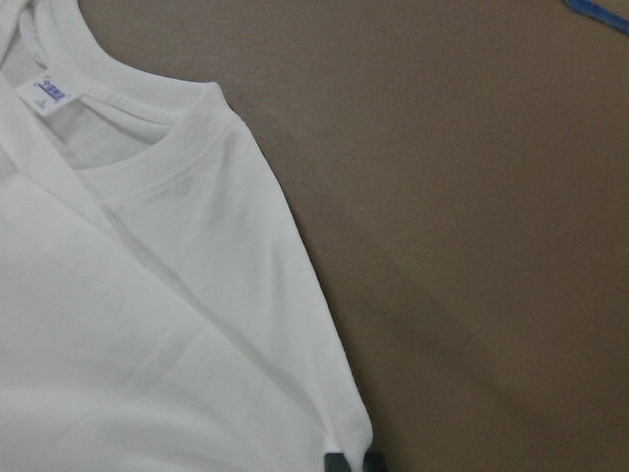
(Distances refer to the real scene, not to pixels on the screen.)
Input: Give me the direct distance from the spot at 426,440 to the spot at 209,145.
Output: 16.9 cm.
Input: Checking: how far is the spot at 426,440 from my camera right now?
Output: 17.8 cm.
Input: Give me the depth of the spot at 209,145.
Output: 23.4 cm.
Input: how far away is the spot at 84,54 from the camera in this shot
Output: 26.7 cm.
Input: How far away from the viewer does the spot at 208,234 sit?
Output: 21.9 cm.
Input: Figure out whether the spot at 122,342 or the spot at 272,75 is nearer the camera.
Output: The spot at 122,342.
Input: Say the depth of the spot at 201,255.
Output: 21.7 cm.
